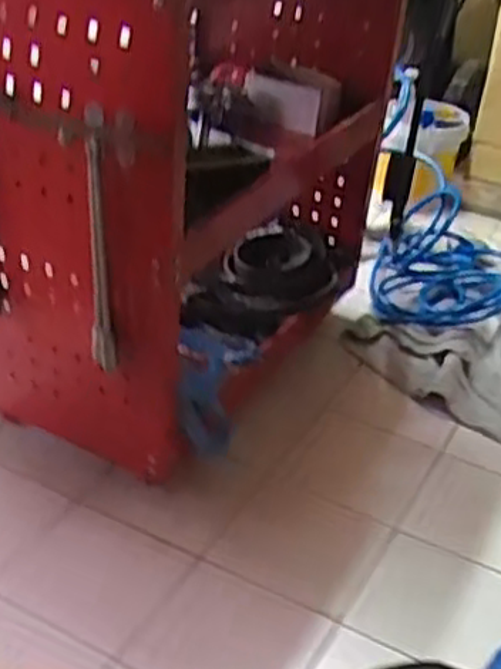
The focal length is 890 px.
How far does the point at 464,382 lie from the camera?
1586 mm

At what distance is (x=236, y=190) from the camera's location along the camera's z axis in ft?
4.226

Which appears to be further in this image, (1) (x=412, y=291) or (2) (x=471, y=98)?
(2) (x=471, y=98)

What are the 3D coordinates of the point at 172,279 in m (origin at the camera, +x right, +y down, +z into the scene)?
(-0.097, -0.067, 1.109)

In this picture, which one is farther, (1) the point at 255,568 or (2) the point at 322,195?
(2) the point at 322,195

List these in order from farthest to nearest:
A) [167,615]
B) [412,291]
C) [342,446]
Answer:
[412,291] > [342,446] > [167,615]

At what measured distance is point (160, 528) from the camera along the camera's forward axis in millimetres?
1216

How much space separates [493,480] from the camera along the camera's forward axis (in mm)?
1392

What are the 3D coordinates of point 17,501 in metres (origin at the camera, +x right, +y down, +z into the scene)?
(-0.336, 0.241, 1.244)

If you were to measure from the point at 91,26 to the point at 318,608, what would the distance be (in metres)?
0.743

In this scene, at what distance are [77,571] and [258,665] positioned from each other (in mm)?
271

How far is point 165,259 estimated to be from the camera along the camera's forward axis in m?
1.078

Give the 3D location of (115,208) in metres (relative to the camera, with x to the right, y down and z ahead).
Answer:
(-0.154, -0.142, 1.018)

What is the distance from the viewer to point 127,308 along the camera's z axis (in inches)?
43.10

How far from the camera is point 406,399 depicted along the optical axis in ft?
5.199

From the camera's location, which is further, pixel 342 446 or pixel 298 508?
pixel 342 446

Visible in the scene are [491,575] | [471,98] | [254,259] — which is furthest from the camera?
[471,98]

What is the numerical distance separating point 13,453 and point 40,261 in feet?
1.123

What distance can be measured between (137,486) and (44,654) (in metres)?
0.296

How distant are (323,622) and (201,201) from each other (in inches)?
23.25

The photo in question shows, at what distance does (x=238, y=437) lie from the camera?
128.5 cm

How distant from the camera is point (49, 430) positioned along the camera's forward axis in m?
1.303

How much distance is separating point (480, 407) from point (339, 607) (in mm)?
547
